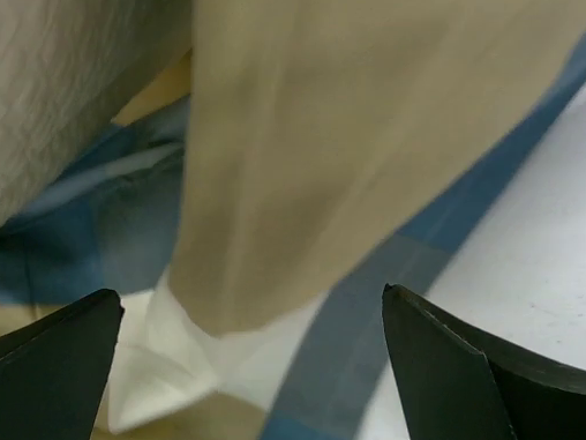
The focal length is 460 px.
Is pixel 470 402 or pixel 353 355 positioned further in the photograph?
pixel 353 355

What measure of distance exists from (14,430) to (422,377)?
0.090m

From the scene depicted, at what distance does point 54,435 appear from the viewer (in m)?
0.098

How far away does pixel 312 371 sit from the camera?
29.3 cm

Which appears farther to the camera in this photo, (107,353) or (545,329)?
(545,329)

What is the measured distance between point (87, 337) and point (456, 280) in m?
0.215

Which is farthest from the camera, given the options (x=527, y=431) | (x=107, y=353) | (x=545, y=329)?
(x=545, y=329)

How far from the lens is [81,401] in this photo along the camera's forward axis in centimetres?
11.3

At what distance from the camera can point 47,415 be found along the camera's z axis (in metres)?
0.096

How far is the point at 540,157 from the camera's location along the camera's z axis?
0.843 feet

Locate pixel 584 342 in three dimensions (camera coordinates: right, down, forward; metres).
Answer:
(0.142, 0.060, 0.227)

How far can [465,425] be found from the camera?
0.291ft

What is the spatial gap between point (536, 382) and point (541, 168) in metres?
0.215

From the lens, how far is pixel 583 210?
0.786ft

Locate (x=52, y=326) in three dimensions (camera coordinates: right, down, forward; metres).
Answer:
(-0.056, 0.025, 0.103)

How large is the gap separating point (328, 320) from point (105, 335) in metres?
0.179

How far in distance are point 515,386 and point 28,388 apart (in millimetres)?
91

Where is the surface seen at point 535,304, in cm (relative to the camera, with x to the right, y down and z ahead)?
(12.7, 4.4, 24.4)

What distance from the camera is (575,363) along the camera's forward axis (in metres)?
0.228

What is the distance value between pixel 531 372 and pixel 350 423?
239mm

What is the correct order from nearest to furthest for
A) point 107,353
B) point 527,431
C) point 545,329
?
point 527,431, point 107,353, point 545,329

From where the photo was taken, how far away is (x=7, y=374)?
0.081 m

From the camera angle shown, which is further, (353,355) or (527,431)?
(353,355)
